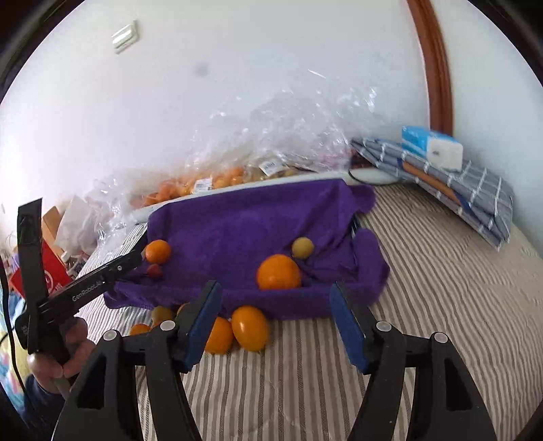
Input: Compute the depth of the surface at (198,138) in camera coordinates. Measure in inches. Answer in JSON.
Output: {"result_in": 17.8}
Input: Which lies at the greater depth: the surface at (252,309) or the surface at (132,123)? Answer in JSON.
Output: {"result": "surface at (132,123)"}
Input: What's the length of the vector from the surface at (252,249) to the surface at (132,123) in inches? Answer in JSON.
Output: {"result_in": 20.2}
